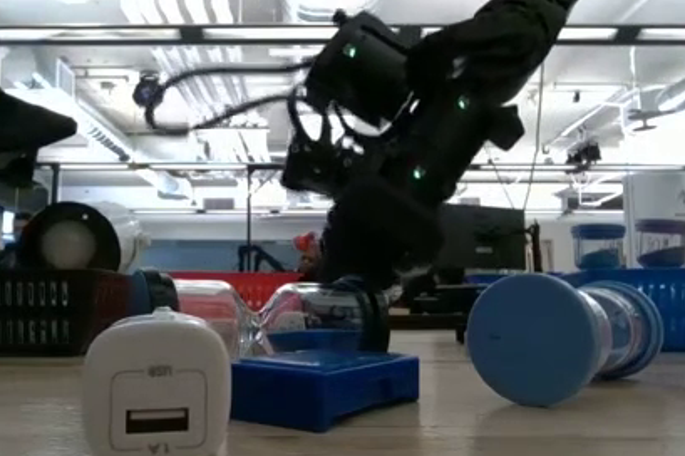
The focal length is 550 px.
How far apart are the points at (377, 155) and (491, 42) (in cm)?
10.5
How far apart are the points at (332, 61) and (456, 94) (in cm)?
8.9
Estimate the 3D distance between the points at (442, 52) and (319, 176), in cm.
11.7
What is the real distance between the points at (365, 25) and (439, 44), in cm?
6.4
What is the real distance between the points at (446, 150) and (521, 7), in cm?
10.5
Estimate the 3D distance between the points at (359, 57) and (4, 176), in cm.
30.9
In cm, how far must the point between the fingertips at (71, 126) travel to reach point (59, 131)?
1.0
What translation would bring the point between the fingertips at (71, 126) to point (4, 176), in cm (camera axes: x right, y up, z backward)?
-8.0, -3.1, -5.3
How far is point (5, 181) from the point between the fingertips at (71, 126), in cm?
11.1
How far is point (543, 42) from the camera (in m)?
0.370
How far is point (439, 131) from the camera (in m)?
0.368
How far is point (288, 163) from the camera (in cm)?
37.0
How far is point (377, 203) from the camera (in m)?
0.296
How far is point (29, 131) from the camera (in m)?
0.390
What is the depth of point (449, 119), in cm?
36.9
